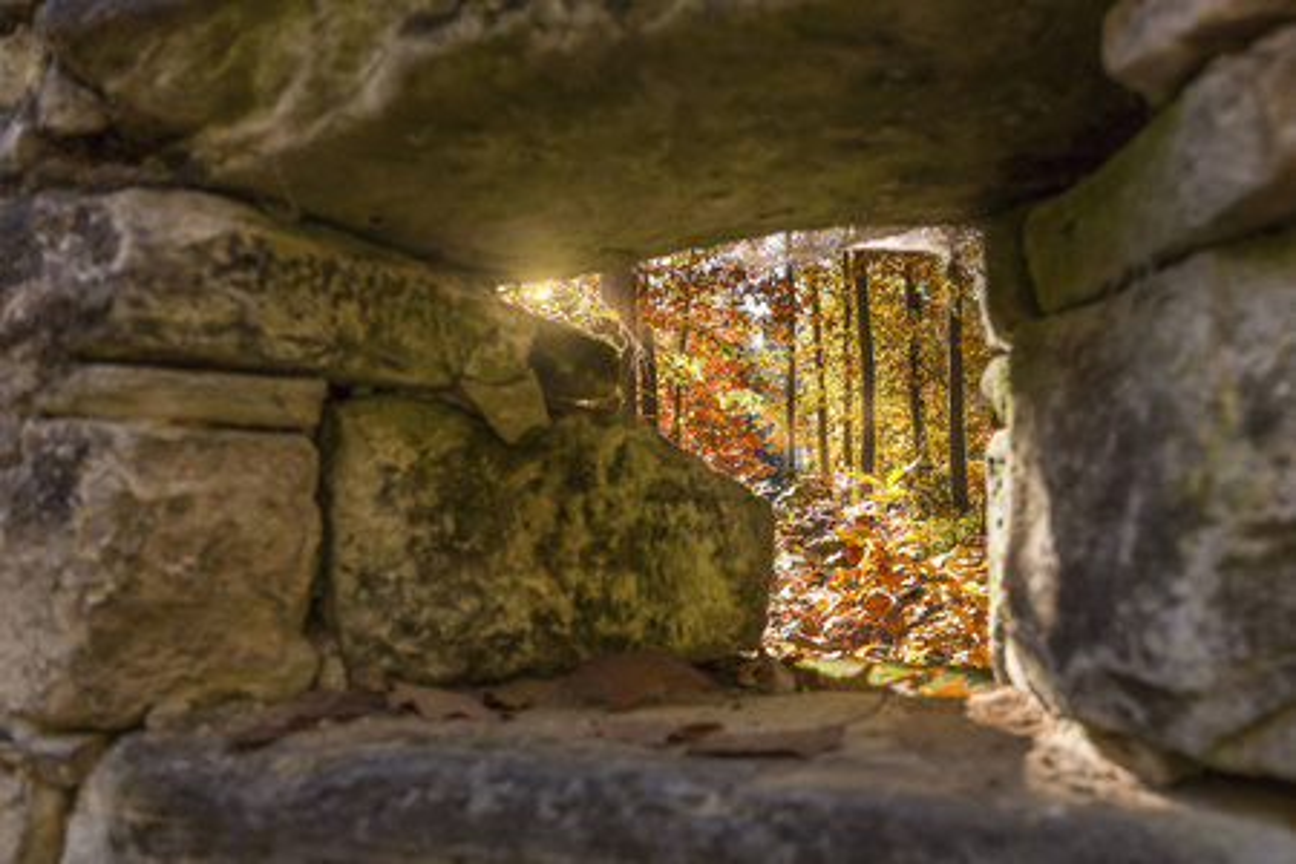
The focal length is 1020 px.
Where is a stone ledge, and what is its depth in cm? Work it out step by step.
Position in the image: (185, 396)
Edge pixels: (41, 393), (321, 401)
Apparent span = sqrt((321 - 41)^2 + (401 - 393)^2) = 280 px
Real span ≈ 20.1 cm
Depth = focal length * real span / apparent span = 1020 * 20.1 / 280 = 73.2 cm
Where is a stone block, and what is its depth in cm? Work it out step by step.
Position in the image: (534, 542)
Edge pixels: (332, 531), (770, 565)
Apparent span = sqrt((770 - 332)^2 + (565 - 531)^2) = 439 px
Real span ≈ 37.3 cm
Depth = focal length * real span / apparent span = 1020 * 37.3 / 439 = 86.7 cm
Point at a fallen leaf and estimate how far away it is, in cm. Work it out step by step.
Position in the image: (773, 744)
Edge pixels: (689, 750), (845, 735)
Apparent span = sqrt((845 - 689)^2 + (750 - 735)^2) = 157 px
Real span ≈ 10.2 cm
Depth = focal length * real span / apparent span = 1020 * 10.2 / 157 = 66.3 cm
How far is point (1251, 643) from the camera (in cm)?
56.3
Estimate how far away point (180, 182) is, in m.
0.76
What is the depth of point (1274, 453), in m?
0.56
